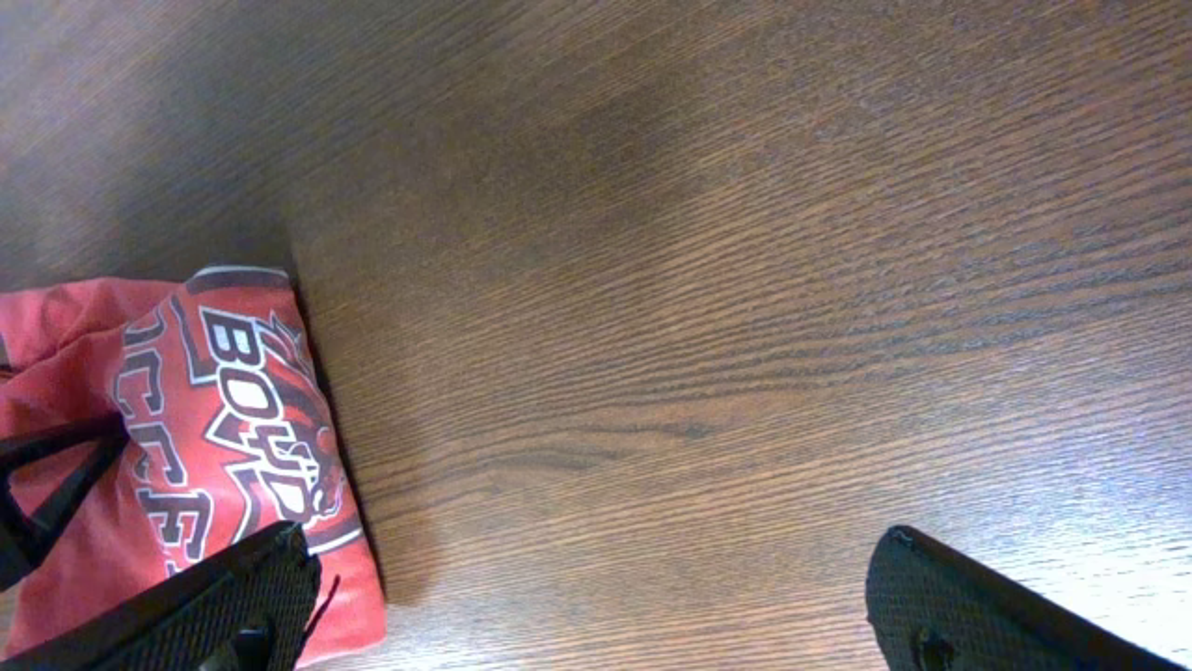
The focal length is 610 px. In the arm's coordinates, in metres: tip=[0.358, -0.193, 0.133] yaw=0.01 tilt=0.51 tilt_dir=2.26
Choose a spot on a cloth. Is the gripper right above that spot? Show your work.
Cloth: at (176, 355)
Spot straight below the gripper: (717, 412)
Gap right in the picture: about -0.241 m
Gap up in the picture: about 0.016 m
Picture right, in the arm's axes = (cos(yaw), sin(yaw)) = (cos(0.01), sin(0.01)) = (1.000, 0.010)
Picture up, in the arm's axes = (-sin(yaw), cos(yaw)) = (-0.010, 1.000)
Move = gap right * picture right + gap up * picture up = -0.241 * (1.000, 0.010) + 0.016 * (-0.010, 1.000) = (-0.241, 0.014) m
New position = tip + move = (0.358, -0.193) + (-0.241, 0.014) = (0.117, -0.179) m
Distance to move = sqrt((-0.241)^2 + 0.014^2) = 0.241 m
Lined up (within 0.02 m)? 0.241 >= 0.02, so no
